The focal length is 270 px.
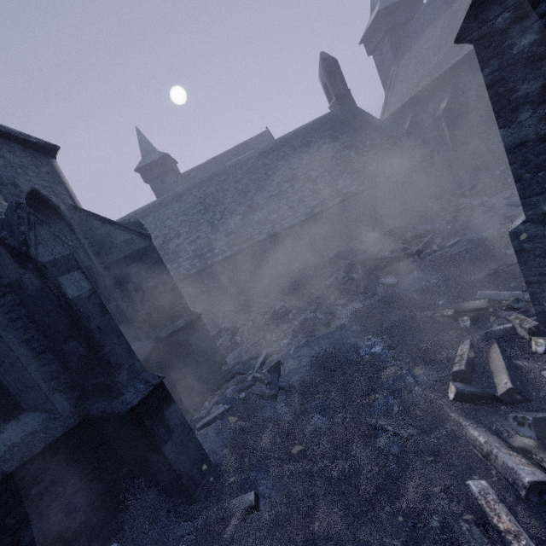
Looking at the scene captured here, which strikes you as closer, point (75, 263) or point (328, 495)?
point (328, 495)

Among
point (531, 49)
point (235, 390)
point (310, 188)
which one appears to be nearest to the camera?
point (531, 49)

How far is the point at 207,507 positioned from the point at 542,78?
7007 mm

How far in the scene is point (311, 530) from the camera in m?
3.39

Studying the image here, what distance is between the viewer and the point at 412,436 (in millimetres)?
4055

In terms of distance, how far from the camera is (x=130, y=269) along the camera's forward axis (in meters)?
7.09

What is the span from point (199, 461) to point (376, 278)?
8099 millimetres

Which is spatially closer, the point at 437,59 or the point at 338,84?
the point at 437,59

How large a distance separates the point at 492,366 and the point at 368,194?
1426cm

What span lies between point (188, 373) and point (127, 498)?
125 inches

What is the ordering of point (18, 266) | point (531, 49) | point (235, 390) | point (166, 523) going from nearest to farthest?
point (531, 49)
point (18, 266)
point (166, 523)
point (235, 390)

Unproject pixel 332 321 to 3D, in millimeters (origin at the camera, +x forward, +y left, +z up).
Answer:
(8883, -1929, -1568)

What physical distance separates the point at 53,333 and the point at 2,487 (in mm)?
2077

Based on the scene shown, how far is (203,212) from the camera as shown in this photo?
64.7 feet

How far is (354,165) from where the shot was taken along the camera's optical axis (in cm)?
1777

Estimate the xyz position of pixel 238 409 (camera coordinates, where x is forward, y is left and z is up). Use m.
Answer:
(6.03, 0.76, -3.00)

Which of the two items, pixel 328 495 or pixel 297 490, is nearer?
pixel 328 495

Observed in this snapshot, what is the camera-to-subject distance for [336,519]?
3.24 m

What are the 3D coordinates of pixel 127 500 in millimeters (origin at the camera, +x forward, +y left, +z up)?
(4527, 2412, -3770)

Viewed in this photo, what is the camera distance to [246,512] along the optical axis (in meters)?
4.03

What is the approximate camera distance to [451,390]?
152 inches

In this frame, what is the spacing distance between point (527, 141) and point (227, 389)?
305 inches

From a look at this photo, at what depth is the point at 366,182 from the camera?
16484 millimetres
